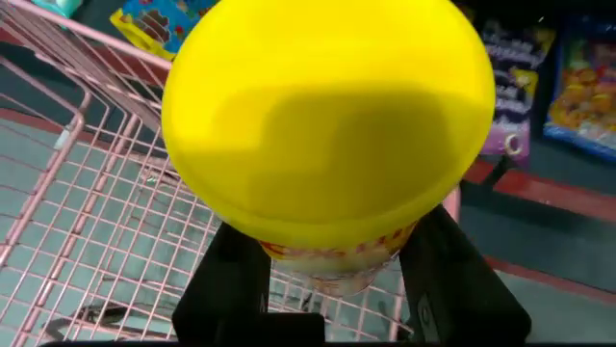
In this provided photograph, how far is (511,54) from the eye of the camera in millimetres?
505

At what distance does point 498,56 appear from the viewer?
0.504m

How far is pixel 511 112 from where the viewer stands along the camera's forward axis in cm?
47.2

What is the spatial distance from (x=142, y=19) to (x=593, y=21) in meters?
0.716

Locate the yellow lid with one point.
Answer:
(327,125)

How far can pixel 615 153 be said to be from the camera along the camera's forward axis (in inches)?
17.63

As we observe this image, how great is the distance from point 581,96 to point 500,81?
0.369ft

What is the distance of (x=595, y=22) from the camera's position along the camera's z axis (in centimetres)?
50.9

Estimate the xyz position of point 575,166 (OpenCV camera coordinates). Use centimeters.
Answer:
(39.8, -2.0, 46.1)

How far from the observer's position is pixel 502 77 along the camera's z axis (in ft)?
1.614

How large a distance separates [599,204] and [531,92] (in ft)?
0.638

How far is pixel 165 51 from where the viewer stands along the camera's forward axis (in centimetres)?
46.0

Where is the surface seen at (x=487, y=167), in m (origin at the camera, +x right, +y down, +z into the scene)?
(0.267, -0.019, 0.461)

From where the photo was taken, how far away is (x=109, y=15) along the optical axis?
1.664ft

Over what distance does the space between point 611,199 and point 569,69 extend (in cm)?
20.3
